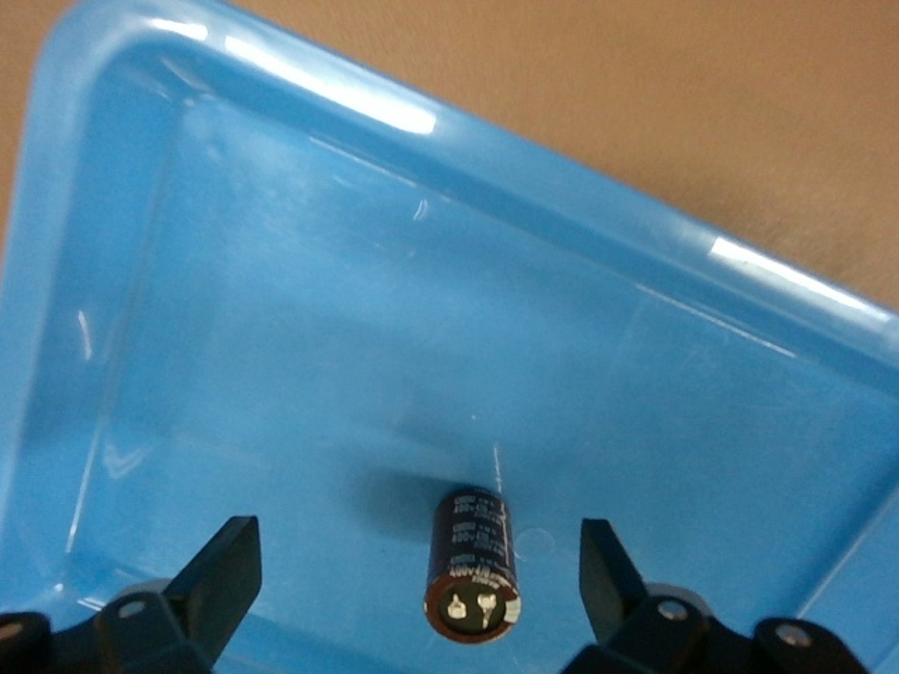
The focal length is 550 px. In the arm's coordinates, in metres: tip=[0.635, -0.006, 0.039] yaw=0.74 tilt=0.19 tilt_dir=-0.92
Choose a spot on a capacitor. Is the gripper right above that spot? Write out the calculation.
Capacitor: pixel (475, 565)
Going straight down, the gripper lands at: (428, 475)
Gap right in the picture ≈ 0.017 m
Gap up in the picture ≈ -0.008 m
Picture right, in the arm's axes = (cos(yaw), sin(yaw)) = (cos(0.74), sin(0.74)) = (0.738, 0.674)
Picture up, in the arm's axes = (-sin(yaw), cos(yaw)) = (-0.674, 0.738)
Move = gap right × picture right + gap up × picture up = 0.017 × (0.738, 0.674) + (-0.008) × (-0.674, 0.738) = (0.018, 0.006) m
Target = tip + move = (0.635, -0.006) + (0.018, 0.006) = (0.653, 0.000) m
Distance to move = √(0.018² + 0.006²) = 0.019 m
Lined up (within 0.02 m)? 0.019 < 0.02, so yes
